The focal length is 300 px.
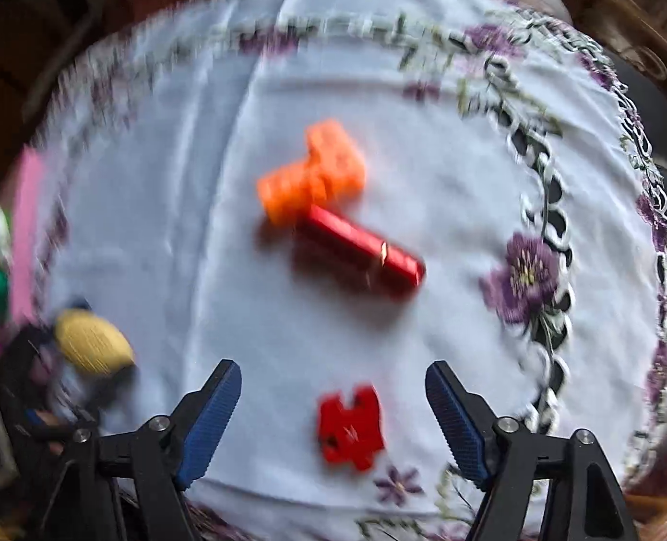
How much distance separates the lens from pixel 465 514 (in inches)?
4.87

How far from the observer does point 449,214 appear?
0.534 ft

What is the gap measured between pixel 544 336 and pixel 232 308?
7.43 inches

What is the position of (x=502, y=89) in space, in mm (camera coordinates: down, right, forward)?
(-147, 135, 175)

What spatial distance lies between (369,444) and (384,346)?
53 mm

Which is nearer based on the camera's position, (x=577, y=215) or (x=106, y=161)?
(x=577, y=215)

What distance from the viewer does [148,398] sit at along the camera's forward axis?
0.157m

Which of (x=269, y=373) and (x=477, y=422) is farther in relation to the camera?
(x=269, y=373)

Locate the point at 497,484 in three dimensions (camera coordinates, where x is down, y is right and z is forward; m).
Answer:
(0.048, 0.037, 0.046)

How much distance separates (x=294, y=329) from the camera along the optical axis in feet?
0.520

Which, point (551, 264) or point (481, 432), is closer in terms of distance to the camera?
point (481, 432)

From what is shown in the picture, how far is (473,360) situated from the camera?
0.477 ft

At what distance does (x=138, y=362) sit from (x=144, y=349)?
0.011m

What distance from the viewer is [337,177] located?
0.152 m

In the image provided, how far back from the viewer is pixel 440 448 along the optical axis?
13.7 centimetres

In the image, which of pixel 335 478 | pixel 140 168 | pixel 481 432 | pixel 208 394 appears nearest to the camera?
pixel 481 432

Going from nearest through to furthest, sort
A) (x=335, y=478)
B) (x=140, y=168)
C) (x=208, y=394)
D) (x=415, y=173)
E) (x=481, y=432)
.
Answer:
(x=481, y=432) < (x=208, y=394) < (x=335, y=478) < (x=415, y=173) < (x=140, y=168)

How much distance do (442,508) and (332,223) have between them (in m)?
0.182

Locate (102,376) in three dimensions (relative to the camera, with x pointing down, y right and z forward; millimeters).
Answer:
(67, -151, 139)

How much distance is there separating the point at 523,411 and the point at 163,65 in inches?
16.61

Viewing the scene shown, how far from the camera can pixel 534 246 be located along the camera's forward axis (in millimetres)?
153

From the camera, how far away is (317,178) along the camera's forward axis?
0.153 meters

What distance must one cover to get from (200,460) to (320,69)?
247 mm
